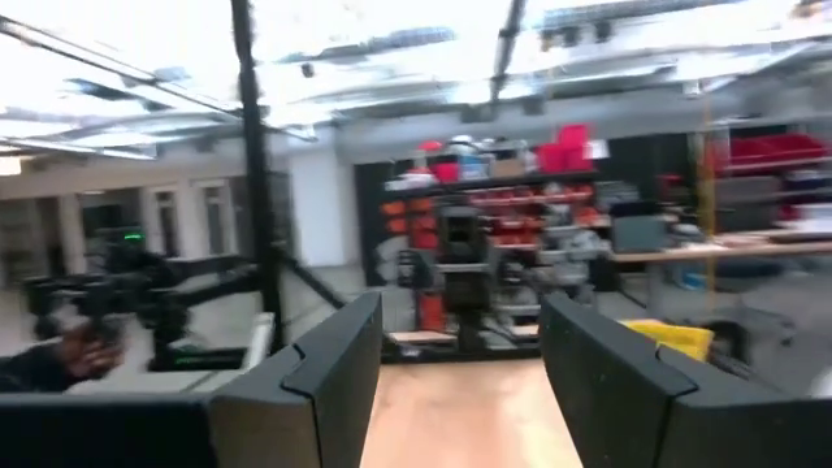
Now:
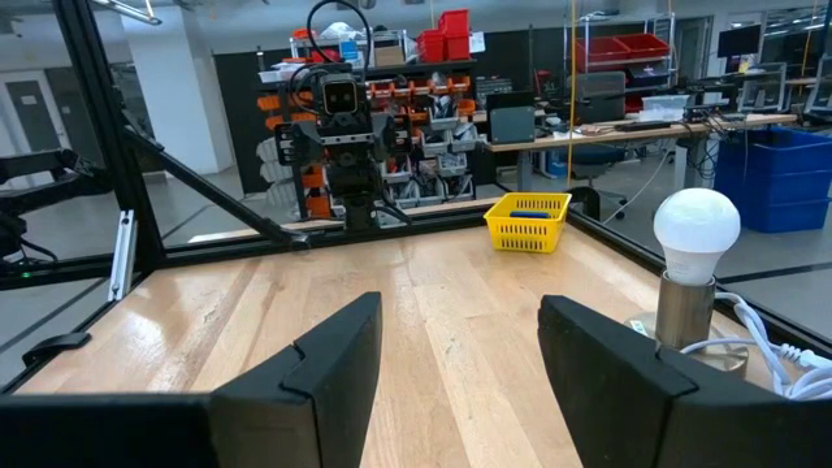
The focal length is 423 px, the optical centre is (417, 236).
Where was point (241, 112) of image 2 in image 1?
[370, 213]
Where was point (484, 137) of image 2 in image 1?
[607, 245]
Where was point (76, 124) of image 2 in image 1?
[243, 223]
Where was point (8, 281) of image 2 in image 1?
[168, 365]
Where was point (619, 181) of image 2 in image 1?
[778, 298]
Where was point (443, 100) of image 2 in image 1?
[562, 209]
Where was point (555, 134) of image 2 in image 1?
[692, 245]
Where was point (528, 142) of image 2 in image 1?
[659, 253]
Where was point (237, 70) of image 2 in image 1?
[371, 178]
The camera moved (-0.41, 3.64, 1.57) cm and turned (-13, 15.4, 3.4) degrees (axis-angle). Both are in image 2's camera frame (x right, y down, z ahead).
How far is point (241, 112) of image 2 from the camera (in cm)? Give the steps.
Same point in image 1: (370, 213)
Lens distortion: small
With the camera's turn undone = (370, 213) rotated by (13, -15.4, -3.4) degrees = (239, 115)
Parallax in y = 115 - 112 = 3 px, too small to triangulate
Depth by eye ≈ 372.5 cm
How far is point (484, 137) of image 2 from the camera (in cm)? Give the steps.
Same point in image 1: (607, 245)
Lens distortion: small
With the camera's turn undone = (607, 245) rotated by (13, -15.4, -3.4) degrees = (482, 143)
Parallax in y = 143 - 137 = 6 px, too small to triangulate
Depth by eye ≈ 236.3 cm
